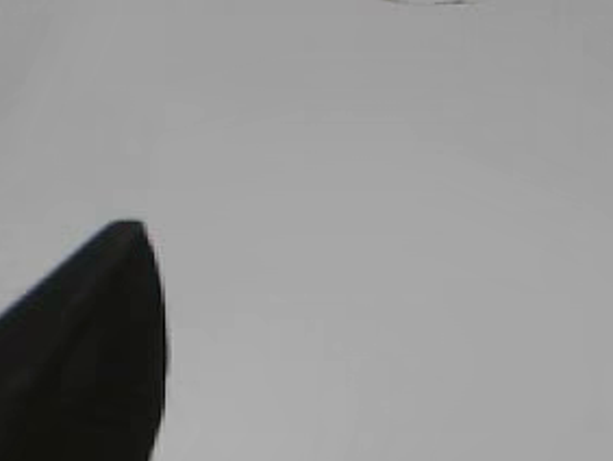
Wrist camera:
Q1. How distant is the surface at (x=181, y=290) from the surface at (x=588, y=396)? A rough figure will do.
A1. I'd say 13 cm.

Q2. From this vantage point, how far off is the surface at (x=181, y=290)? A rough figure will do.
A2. Close to 36 cm.

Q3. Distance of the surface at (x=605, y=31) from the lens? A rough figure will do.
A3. That's 41 cm.

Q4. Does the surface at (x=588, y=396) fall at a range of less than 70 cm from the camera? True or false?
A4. True.

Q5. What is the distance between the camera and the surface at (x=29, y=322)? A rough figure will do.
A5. 10 cm from the camera.

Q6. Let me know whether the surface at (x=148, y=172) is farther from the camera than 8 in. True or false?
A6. True.

